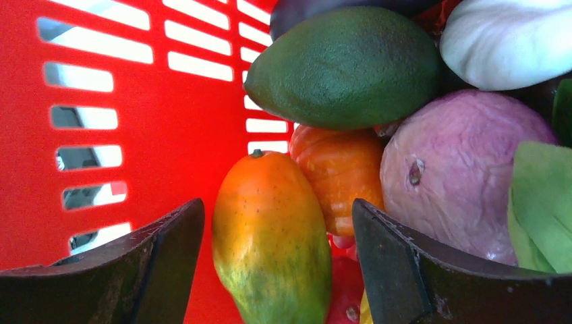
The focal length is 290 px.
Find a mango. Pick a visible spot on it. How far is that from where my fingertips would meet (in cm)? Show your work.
Where the fingertips would meet: at (278, 204), depth ~ 14.9 cm
Mango: at (270, 250), depth ~ 13.3 cm
Ahead = object depth - fingertip depth = 13.3 - 14.9 = -1.6 cm
Right of the fingertips ~ -0.3 cm
Down from the fingertips ~ 1.9 cm
Straight-line distance = sqrt(ahead**2 + right**2 + down**2) = sqrt((-1.6)**2 + (-0.3)**2 + 1.9**2) = 2.5 cm
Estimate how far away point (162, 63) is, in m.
0.138
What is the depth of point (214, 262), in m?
0.146
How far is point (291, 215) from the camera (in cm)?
13.9
